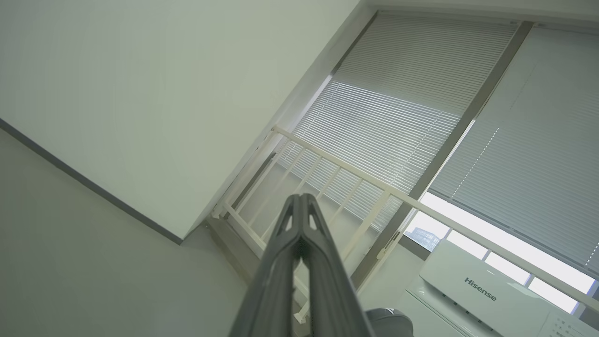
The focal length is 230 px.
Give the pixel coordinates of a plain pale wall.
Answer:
[164, 93]

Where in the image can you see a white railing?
[355, 172]

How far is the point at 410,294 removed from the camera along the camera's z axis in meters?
0.411

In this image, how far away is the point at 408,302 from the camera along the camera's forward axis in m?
0.406

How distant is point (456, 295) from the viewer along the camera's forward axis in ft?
1.243

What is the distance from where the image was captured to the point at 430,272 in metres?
0.409

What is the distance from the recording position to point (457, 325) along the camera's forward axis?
14.28 inches

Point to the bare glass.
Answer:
(449, 213)

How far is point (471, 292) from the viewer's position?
1.224 ft
